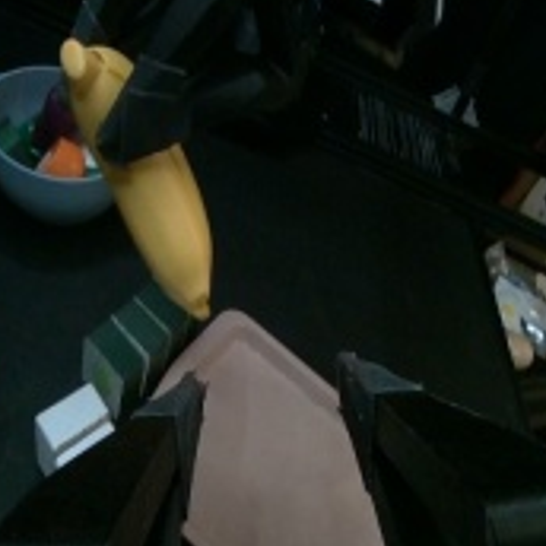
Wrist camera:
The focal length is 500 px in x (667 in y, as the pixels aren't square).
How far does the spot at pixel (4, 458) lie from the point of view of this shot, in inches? 11.7 inches or so.
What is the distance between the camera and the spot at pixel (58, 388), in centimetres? The spot at pixel (58, 388) sits about 33.5 centimetres away.
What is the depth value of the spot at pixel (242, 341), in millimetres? Roughly 412 millimetres from the viewpoint.
